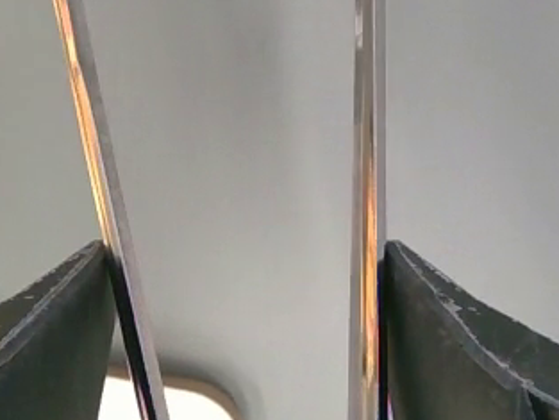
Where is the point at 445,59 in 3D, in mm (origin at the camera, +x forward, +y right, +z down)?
(243, 58, -53)

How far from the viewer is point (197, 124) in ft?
0.821

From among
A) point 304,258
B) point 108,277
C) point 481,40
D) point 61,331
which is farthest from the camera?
point 304,258

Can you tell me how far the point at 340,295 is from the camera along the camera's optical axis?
26.7 centimetres

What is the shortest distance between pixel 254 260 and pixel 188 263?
0.98 inches

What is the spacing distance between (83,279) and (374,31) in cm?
15.9

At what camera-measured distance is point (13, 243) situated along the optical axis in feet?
0.864

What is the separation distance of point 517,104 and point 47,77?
168 millimetres

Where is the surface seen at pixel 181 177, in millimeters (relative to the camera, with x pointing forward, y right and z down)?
(256, -36, -12)

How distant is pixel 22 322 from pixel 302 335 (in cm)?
18.3

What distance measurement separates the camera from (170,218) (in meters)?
0.260

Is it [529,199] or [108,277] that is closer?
[108,277]

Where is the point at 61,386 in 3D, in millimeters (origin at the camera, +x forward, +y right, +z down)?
(105, -33, 26)

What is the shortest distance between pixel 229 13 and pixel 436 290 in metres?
0.156

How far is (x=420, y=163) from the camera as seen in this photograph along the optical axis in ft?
0.830

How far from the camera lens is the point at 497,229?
25.9 cm

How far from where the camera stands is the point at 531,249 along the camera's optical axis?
0.261 meters

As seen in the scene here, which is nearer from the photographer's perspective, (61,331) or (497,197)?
(61,331)

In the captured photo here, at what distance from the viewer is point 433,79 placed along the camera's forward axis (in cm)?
24.5

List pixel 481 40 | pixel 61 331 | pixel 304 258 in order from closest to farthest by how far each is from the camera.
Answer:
pixel 61 331, pixel 481 40, pixel 304 258

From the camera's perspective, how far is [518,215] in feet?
0.845

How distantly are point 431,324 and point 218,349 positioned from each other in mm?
178

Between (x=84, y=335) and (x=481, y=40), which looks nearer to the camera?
(x=84, y=335)
